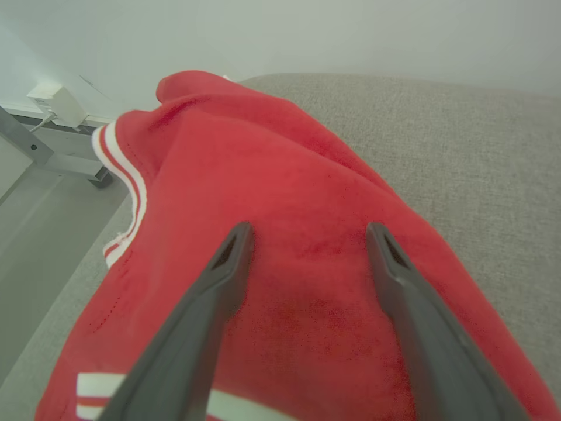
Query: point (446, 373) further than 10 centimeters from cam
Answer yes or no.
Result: no
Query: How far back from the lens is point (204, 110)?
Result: Estimated at 18.0 centimeters.
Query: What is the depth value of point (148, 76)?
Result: I'd say 49.2 centimeters.
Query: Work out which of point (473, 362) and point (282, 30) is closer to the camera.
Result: The closer one is point (473, 362).
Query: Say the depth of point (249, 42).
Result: Roughly 38.2 centimeters.
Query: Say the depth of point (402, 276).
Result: It's 8.2 centimeters away.
